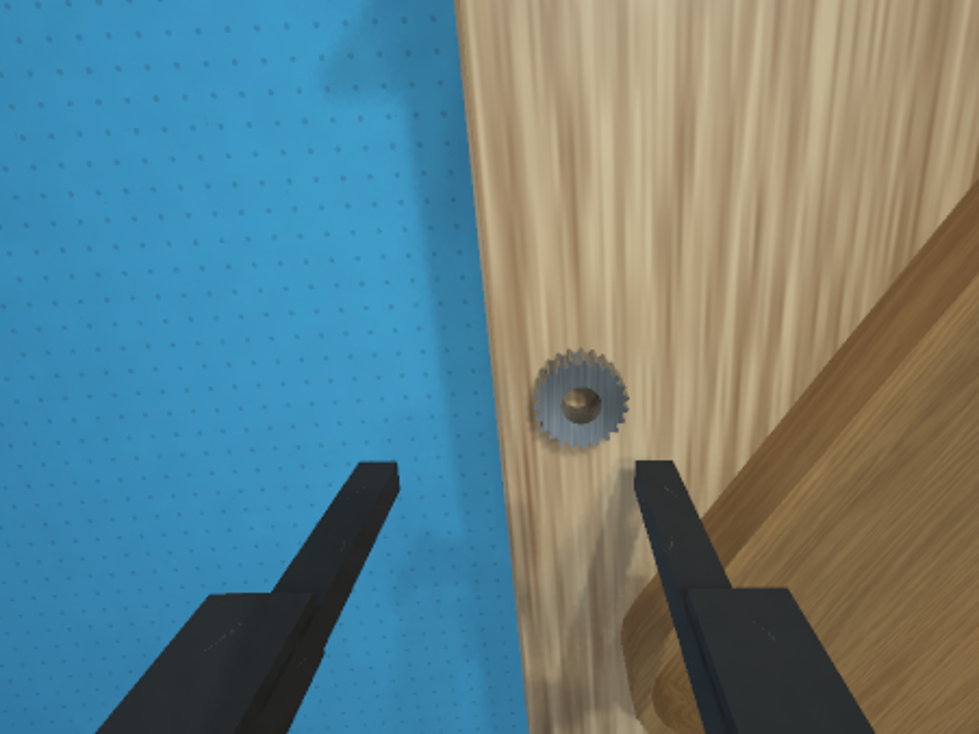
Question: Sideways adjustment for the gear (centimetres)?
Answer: 2.5 to the right

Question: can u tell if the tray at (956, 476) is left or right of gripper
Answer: right

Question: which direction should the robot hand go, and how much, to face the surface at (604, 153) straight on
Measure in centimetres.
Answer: 2.9 to the right / 10.7 up

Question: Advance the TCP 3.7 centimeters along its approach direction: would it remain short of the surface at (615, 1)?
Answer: No

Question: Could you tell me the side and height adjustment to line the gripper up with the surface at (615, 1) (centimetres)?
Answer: 3.1 to the right / 14.9 up

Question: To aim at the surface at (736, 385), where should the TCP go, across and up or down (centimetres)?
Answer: 8.1 to the right / 2.7 up

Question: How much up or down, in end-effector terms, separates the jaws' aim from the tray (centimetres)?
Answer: 1.2 down

